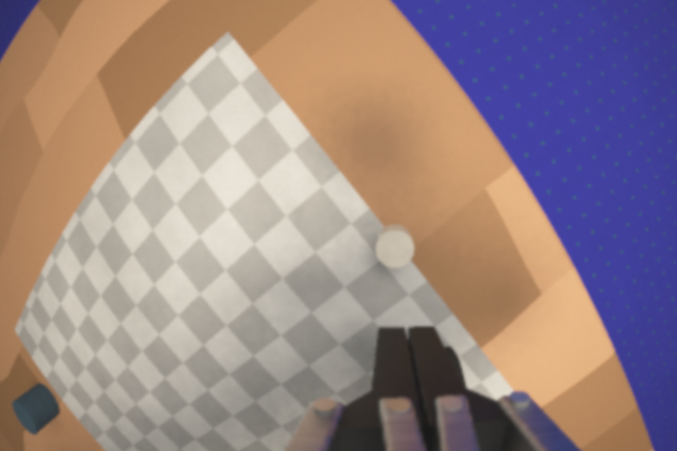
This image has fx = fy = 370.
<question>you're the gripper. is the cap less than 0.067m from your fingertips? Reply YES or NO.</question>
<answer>YES</answer>
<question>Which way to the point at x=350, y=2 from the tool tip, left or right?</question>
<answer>Left</answer>
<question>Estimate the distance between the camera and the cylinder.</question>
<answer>Approx. 0.158m</answer>
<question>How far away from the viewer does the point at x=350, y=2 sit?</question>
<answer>Approx. 0.137m</answer>
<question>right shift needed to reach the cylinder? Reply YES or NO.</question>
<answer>NO</answer>
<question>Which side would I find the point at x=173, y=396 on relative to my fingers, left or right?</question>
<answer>Left</answer>
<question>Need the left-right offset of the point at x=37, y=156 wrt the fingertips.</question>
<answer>0.220m to the left</answer>
